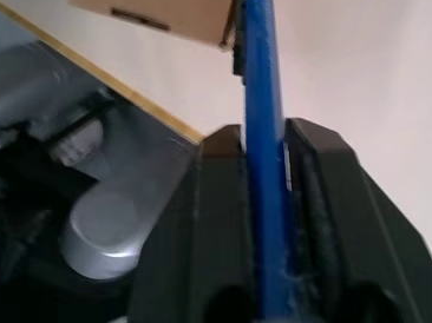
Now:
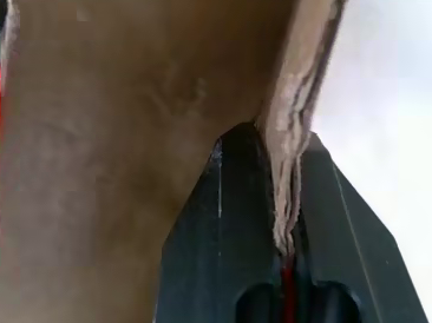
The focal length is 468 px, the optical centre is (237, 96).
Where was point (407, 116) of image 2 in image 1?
out of view
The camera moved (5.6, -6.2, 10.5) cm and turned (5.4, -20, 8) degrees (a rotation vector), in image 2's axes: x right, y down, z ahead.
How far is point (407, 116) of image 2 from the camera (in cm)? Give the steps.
Same point in image 1: out of view, so can't triangulate
Estimated depth ≈ 14.4 cm
